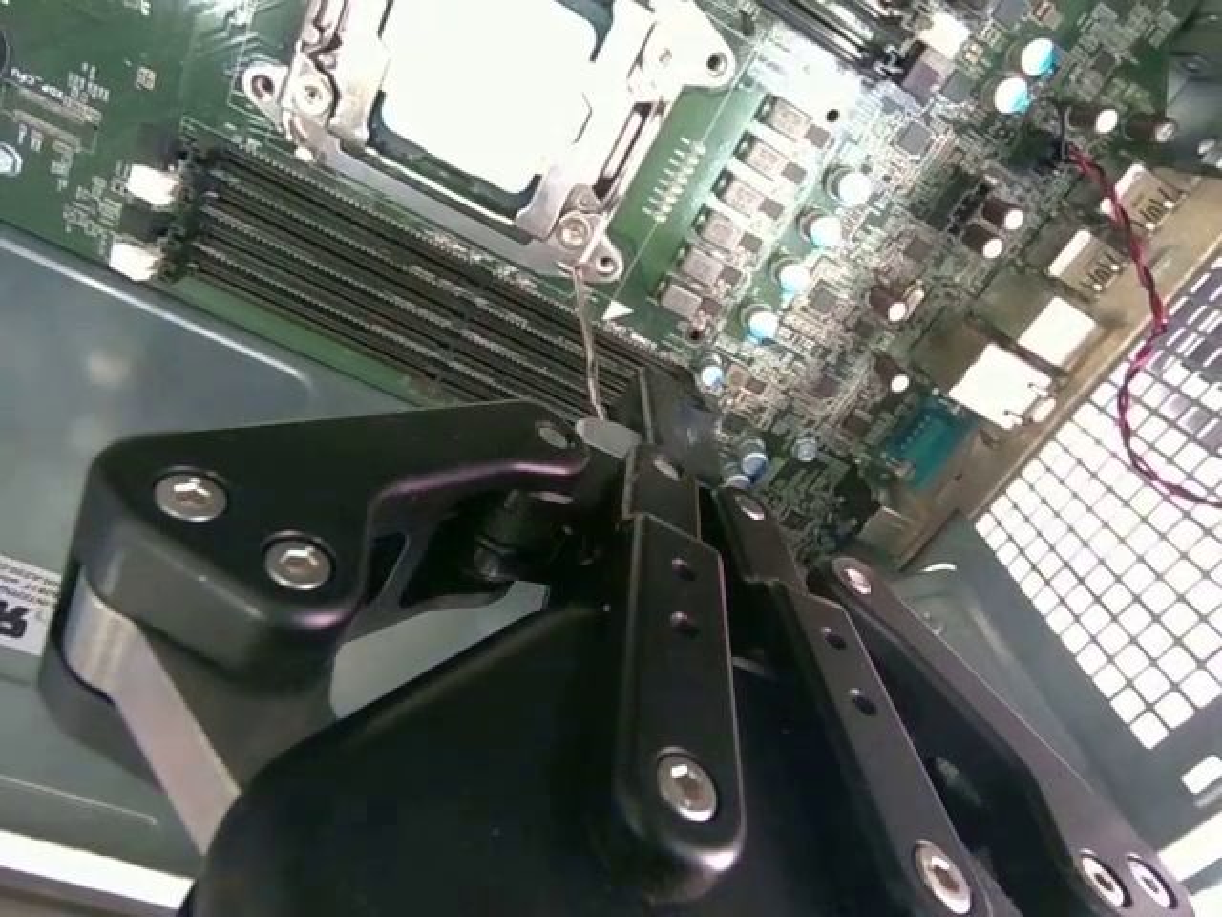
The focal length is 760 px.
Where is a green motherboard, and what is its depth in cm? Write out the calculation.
Location: (829, 195)
Edges: (128, 276), (1116, 276)
Apparent size = 1116 − 128 = 988 px
Physical size ≈ 25.3 cm
Depth = focal length × physical size / apparent size = 760 × 25.3 / 988 = 19.5 cm
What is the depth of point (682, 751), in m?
0.066
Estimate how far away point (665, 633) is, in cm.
8.0
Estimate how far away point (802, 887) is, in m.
0.066
